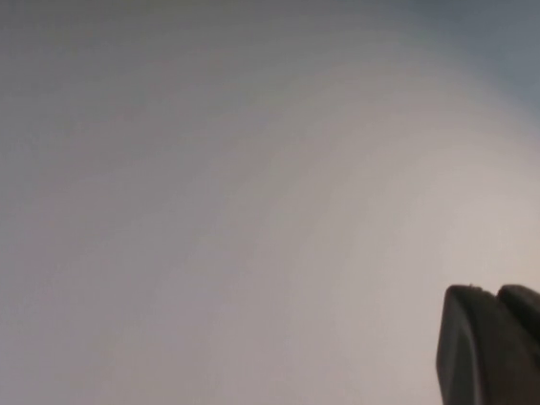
Input: which is nearer, the surface at (183, 321) or the surface at (445, 125)
Tell me briefly.
Output: The surface at (183, 321) is nearer the lens.
Input: For this image, is the surface at (270, 251) less than 100 cm away from the camera? True or false?
Output: True.
Input: Give me the difference in range between the surface at (420, 27) and the surface at (300, 164), the first being farther. A rough figure will do. Tell me briefly.
Output: Looks like 15 cm.
Input: Work out how far the surface at (391, 127) is from the camera's viewpoint. A rough figure will do. Tell me briefly.
Output: 75 cm, roughly.
Input: Guess how far the surface at (490, 168) is from the lens. A rough figure will do. Tell me briefly.
Output: Depth: 78 cm.
